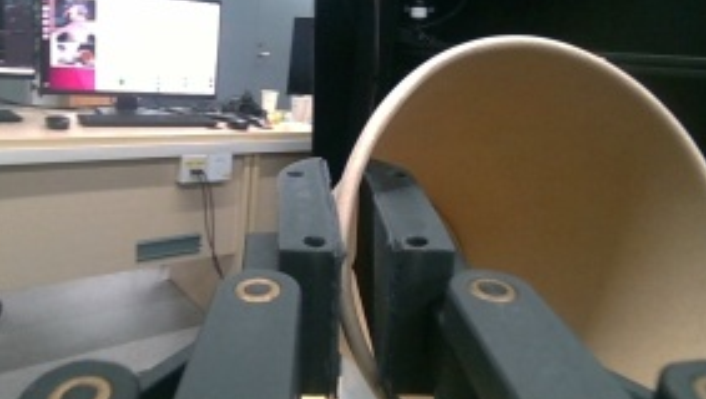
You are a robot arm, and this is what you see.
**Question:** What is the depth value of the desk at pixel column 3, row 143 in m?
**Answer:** Approximately 1.24 m

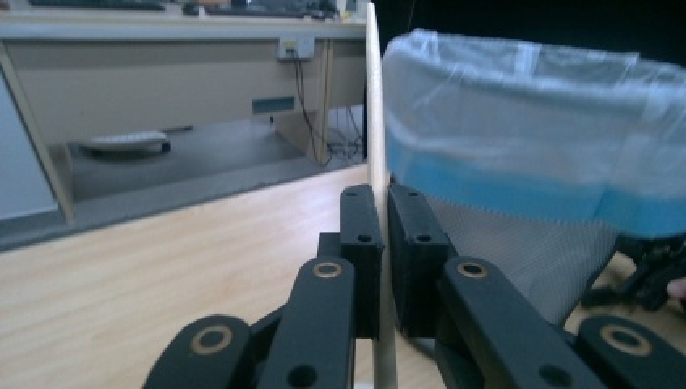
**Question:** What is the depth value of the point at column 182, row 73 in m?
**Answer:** Approximately 1.37 m

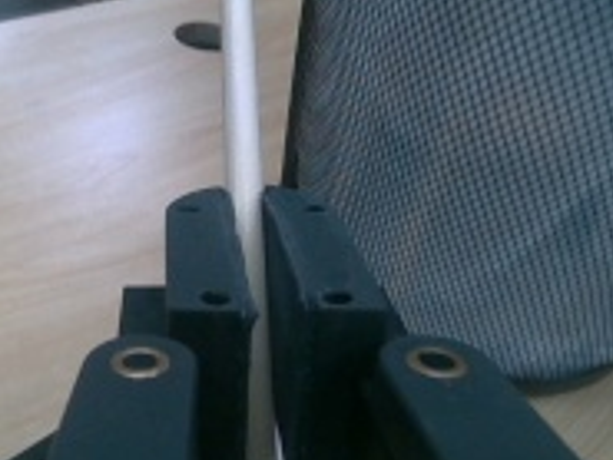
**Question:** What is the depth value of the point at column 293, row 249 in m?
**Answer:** Approximately 0.09 m

